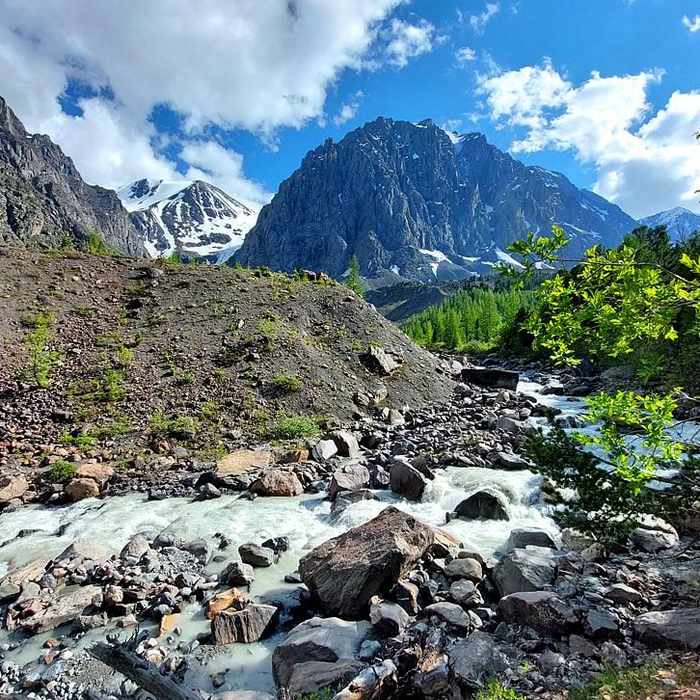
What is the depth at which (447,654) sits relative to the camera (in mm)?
6708

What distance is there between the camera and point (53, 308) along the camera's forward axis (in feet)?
90.6

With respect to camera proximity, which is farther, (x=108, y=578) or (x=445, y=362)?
(x=445, y=362)

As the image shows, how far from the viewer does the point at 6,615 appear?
8.96 m

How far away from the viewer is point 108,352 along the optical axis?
2486 centimetres

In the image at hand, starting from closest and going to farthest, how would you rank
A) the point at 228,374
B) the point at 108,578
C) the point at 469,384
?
the point at 108,578, the point at 228,374, the point at 469,384

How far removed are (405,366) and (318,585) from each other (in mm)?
23231

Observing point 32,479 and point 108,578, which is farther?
point 32,479

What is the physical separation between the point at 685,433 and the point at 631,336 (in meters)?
23.7

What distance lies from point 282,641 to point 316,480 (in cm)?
961

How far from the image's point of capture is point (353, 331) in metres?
32.5

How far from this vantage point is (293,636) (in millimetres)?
7678

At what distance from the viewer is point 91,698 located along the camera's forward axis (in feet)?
18.9

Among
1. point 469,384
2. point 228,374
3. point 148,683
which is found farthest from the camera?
point 469,384

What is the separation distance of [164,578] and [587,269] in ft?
36.5

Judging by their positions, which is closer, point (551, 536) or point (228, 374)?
point (551, 536)

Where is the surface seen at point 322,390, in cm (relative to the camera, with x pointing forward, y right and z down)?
(2562, -169, 252)

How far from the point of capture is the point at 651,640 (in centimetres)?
686

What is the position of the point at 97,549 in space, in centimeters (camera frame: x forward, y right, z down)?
(1175, -704, 556)

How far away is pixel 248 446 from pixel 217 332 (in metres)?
10.5

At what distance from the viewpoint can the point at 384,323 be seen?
35.8 metres

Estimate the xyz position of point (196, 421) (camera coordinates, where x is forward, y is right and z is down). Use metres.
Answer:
(21.26, -7.80, 3.65)

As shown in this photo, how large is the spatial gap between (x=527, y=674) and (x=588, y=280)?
19.0 ft
